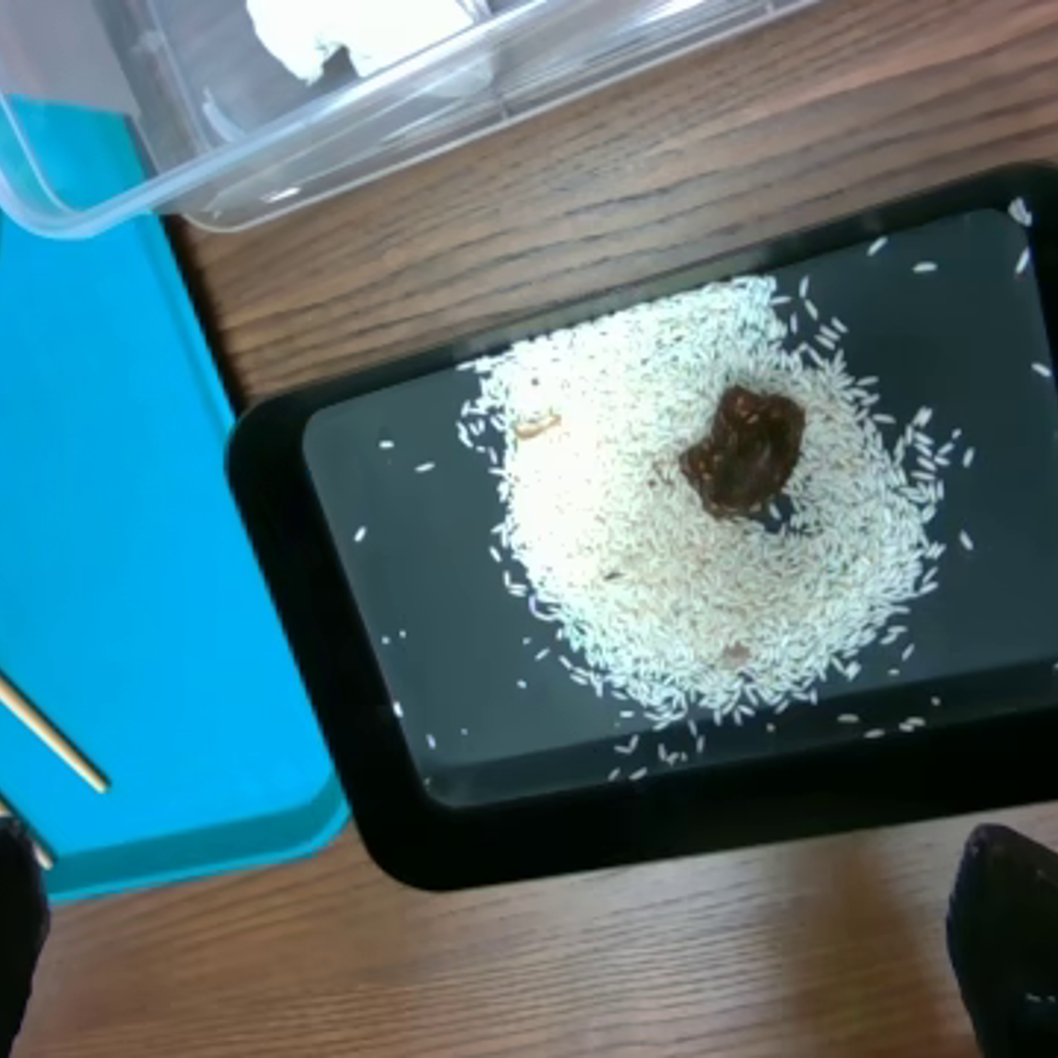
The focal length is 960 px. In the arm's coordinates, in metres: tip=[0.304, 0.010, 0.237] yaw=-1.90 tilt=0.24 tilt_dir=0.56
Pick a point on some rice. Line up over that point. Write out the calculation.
Rice: pixel (671, 586)
Where the gripper would land: (627, 436)
Offset right in the image: about 0.018 m
Offset up in the image: about -0.052 m
Image right, in the arm's axes = (cos(yaw), sin(yaw)) = (cos(-1.90), sin(-1.90)) = (-0.323, -0.946)
Image up, in the arm's axes = (-sin(yaw), cos(yaw)) = (0.946, -0.323)
Move = offset right * image right + offset up * image up = 0.018 * (-0.323, -0.946) + (-0.052) * (0.946, -0.323) = (-0.055, 0.000) m
Target = tip + move = (0.304, 0.010) + (-0.055, 0.000) = (0.249, 0.010) m
Distance to move = sqrt((-0.055)^2 + 0.000^2) = 0.055 m
Lined up to begin with (within 0.02 m)? 0.055 >= 0.02, so no
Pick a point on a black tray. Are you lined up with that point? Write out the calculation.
Black tray: pixel (1050, 703)
Where the gripper would land: (627, 436)
Offset right in the image: about 0.146 m
Offset up in the image: about -0.085 m
Image right, in the arm's axes = (cos(yaw), sin(yaw)) = (cos(-1.90), sin(-1.90)) = (-0.323, -0.946)
Image up, in the arm's axes = (-sin(yaw), cos(yaw)) = (0.946, -0.323)
Move = offset right * image right + offset up * image up = 0.146 * (-0.323, -0.946) + (-0.085) * (0.946, -0.323) = (-0.128, -0.111) m
Target = tip + move = (0.304, 0.010) + (-0.128, -0.111) = (0.176, -0.101) m
Distance to move = sqrt((-0.128)^2 + (-0.111)^2) = 0.169 m
Lined up (within 0.02 m)? 0.169 >= 0.02, so no
